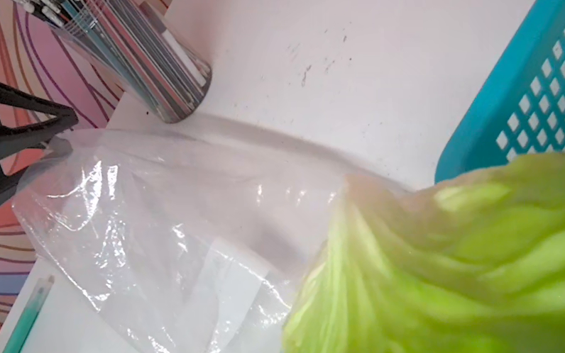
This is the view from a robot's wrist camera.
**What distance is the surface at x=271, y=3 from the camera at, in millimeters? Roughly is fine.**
588 mm

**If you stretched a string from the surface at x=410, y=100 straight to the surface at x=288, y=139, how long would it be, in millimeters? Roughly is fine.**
121 mm

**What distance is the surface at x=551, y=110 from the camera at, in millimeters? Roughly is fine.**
255 mm

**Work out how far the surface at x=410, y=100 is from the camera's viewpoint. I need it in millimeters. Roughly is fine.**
406 mm

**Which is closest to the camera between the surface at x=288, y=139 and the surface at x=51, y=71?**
the surface at x=288, y=139

